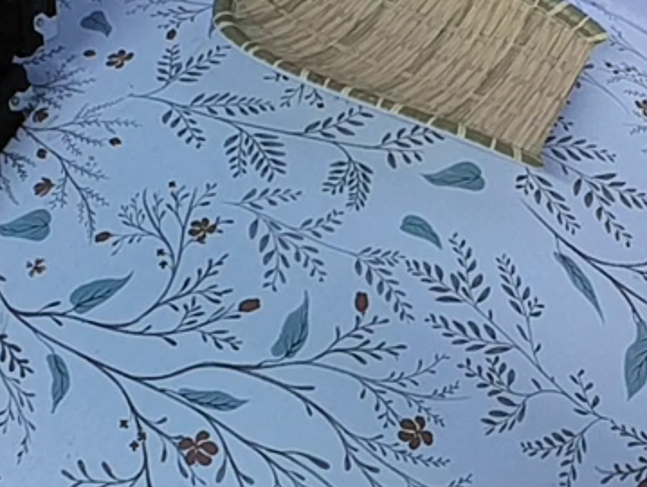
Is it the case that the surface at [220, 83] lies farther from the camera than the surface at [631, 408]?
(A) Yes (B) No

(A)

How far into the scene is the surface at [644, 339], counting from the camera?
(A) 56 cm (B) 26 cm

(B)

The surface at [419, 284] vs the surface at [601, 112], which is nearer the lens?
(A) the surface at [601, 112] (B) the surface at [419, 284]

(B)

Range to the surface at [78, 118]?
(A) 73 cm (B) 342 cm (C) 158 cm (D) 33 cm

(D)

